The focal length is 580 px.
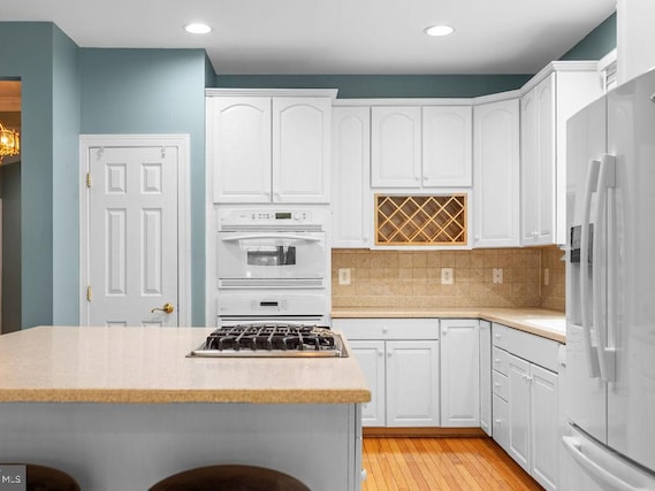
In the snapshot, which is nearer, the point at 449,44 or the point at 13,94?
the point at 449,44

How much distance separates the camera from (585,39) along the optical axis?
3.74 m

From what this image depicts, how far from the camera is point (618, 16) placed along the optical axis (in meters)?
2.26

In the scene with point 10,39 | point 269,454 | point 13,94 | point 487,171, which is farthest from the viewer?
point 13,94

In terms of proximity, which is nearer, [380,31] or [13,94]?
[380,31]

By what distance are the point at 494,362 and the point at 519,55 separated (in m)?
2.14

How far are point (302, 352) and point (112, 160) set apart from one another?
255cm

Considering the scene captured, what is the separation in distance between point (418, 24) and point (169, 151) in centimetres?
179

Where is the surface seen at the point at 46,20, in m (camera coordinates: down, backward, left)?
(-1.34, -3.40, 1.67)

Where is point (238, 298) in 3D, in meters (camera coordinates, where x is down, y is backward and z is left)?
(0.35, -3.85, 0.59)

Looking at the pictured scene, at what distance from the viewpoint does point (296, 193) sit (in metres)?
3.91

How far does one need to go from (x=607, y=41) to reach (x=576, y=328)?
223 centimetres

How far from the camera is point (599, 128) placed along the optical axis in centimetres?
185

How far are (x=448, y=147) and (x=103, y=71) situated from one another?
2.45 meters

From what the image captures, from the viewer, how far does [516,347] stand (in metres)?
3.35

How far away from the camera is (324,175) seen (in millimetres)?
3926

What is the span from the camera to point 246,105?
3.91 metres

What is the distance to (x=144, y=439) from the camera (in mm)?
1631

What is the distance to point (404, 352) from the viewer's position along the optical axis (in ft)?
13.0

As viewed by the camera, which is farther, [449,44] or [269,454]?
[449,44]

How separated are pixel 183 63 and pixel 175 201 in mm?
934

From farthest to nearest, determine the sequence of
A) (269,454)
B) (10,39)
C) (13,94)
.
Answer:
1. (13,94)
2. (10,39)
3. (269,454)

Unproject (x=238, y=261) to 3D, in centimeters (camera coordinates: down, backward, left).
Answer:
(11, -386, 60)
